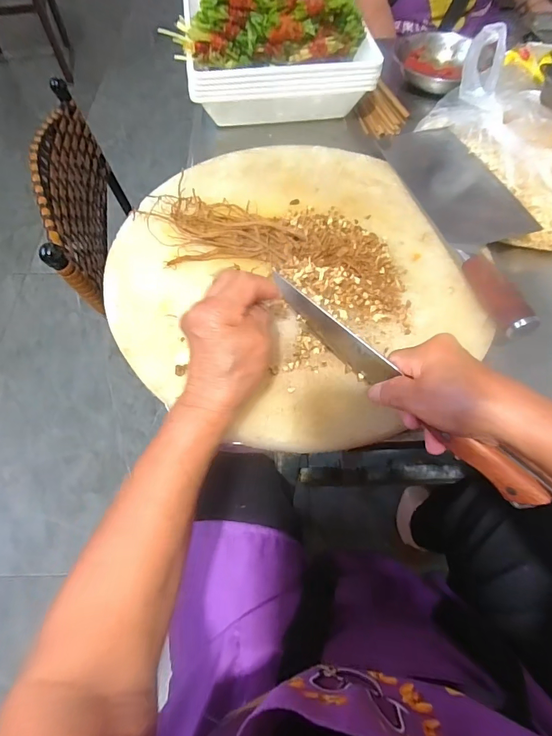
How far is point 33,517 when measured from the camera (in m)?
0.84

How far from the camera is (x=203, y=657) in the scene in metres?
0.36

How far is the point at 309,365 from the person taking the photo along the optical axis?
0.37 meters

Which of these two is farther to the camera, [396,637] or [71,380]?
[71,380]

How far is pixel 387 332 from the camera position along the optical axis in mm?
389

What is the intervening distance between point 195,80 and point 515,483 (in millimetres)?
592

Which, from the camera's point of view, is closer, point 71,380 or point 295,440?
point 295,440

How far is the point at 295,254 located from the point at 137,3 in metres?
2.48

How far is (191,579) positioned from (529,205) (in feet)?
1.80

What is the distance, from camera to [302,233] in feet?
1.40

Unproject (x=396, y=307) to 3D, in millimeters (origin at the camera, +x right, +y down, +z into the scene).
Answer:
(118, -59, 397)

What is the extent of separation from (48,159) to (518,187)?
0.60 m

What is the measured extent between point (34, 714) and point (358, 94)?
715 millimetres

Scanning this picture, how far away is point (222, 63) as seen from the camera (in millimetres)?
535

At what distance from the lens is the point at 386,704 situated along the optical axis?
255mm

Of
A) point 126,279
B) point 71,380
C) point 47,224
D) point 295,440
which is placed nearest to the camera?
point 295,440

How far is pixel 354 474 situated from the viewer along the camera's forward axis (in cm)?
54.6

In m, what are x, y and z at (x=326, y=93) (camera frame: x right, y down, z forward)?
(0.070, -0.383, 0.564)

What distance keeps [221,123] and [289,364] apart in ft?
1.41

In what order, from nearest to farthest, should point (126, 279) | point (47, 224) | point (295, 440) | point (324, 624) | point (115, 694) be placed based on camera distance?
1. point (115, 694)
2. point (295, 440)
3. point (324, 624)
4. point (126, 279)
5. point (47, 224)

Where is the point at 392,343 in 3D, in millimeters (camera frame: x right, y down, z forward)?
(111, -23, 382)

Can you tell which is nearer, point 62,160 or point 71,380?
point 62,160

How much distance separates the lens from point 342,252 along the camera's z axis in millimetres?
414
